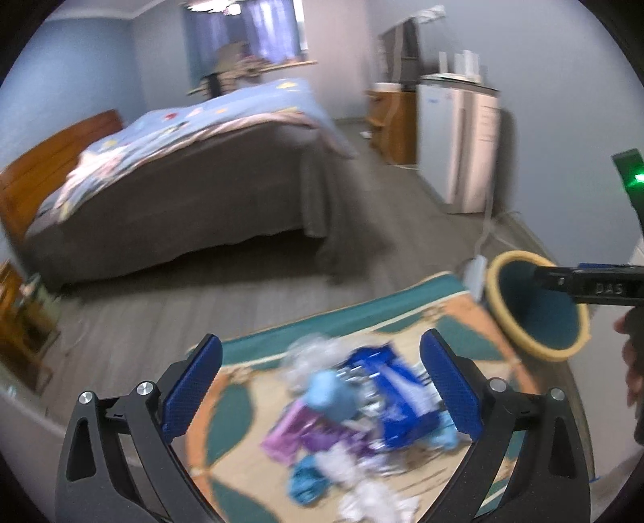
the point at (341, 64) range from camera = 2.231m
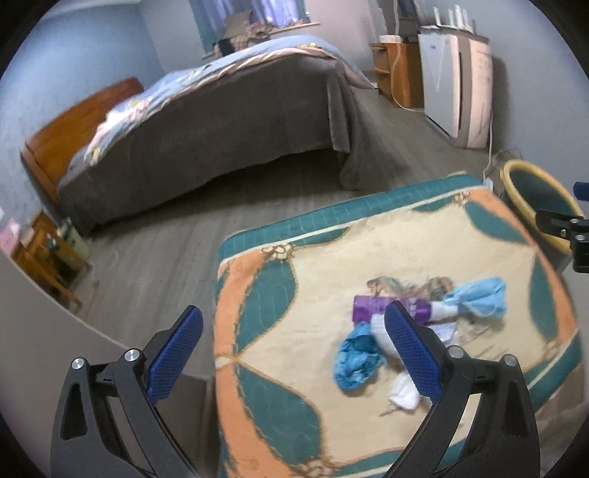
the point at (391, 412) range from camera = 0.165m
